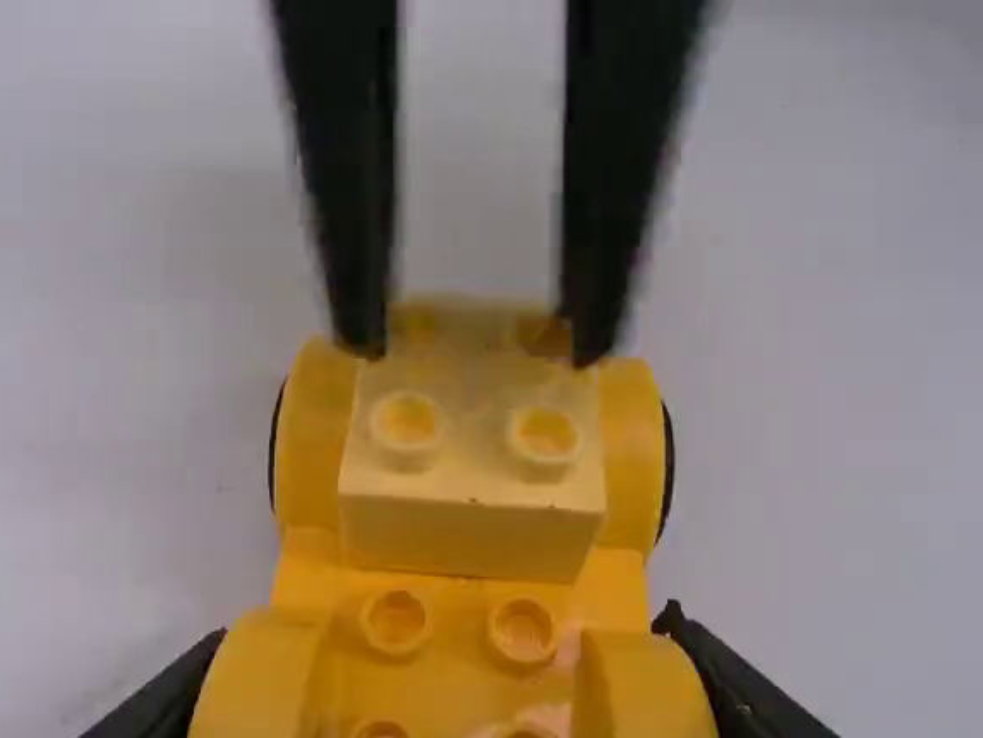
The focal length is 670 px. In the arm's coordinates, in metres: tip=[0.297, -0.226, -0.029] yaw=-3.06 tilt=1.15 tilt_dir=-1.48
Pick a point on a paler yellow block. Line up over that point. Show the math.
Paler yellow block: at (474, 538)
Where the gripper would land: (452, 661)
Error right in the image ≈ 0.003 m
Error up in the image ≈ 0.009 m
Image right, in the arm's axes = (cos(yaw), sin(yaw)) = (cos(-3.06), sin(-3.06)) = (-0.997, -0.082)
Image up, in the arm's axes = (-sin(yaw), cos(yaw)) = (0.082, -0.997)
Move = error right × image right + error up × image up = 0.003 × (-0.997, -0.082) + 0.009 × (0.082, -0.997) = (-0.002, -0.009) m
Goal = tip + move = (0.297, -0.226) + (-0.002, -0.009) = (0.295, -0.235) m
Length of the move = √((-0.002)² + (-0.009)²) = 0.009 m
Lined up already (within 0.02 m)? 0.009 < 0.02, so yes
